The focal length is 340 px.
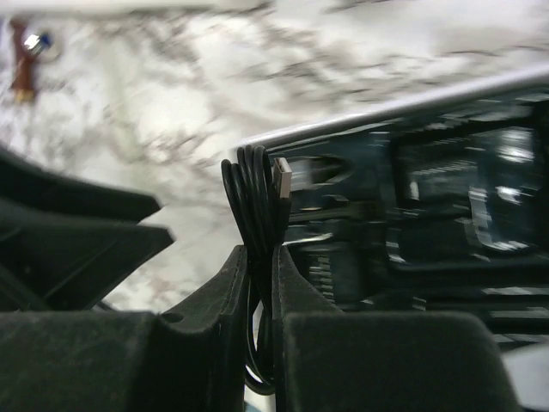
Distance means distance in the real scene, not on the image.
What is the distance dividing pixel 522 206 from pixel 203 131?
26.7 cm

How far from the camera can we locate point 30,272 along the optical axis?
18.3 cm

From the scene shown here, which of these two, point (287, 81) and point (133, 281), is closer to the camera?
point (287, 81)

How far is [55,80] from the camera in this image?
1.419 ft

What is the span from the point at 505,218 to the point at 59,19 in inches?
20.62

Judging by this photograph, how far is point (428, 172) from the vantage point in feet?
0.667

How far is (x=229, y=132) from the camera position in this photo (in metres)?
0.321

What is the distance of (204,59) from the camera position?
1.086 feet

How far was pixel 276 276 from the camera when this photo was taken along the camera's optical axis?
104 millimetres

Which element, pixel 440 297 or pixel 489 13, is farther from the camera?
pixel 489 13

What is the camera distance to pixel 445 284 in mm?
201

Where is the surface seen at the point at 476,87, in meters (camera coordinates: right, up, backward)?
(0.142, 0.083, -0.234)

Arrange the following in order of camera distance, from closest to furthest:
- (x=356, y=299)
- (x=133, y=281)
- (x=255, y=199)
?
(x=255, y=199)
(x=356, y=299)
(x=133, y=281)

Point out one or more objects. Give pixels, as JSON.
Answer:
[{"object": "coiled black USB cable", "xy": [253, 193]}, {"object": "case", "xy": [387, 112]}]

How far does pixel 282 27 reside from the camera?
0.294 meters

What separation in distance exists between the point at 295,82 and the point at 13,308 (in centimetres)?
25.2

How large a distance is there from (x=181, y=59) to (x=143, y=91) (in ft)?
0.192

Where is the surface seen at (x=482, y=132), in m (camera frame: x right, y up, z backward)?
(0.119, 0.042, -0.191)
